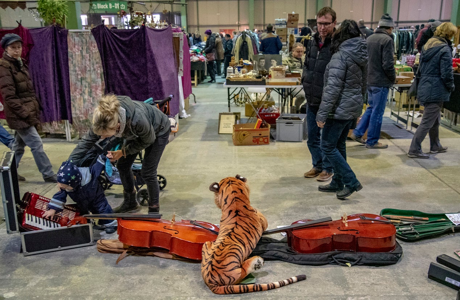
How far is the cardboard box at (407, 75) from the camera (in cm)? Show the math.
Edges: (398, 72), (412, 79)
Physical span ≈ 28.2 cm
Span in pixels = √((412 - 398)² + (79 - 72)²) = 16 px
Focal length ≈ 400 px
Depth = focal length × physical span / span in pixels = 400 × 28.2 / 16 = 705.0 cm
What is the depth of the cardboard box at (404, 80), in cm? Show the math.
Edges: (395, 79), (412, 80)
Physical span ≈ 28.3 cm
Span in pixels = √((412 - 395)² + (80 - 79)²) = 17 px
Depth = focal length × physical span / span in pixels = 400 × 28.3 / 17 = 665.9 cm
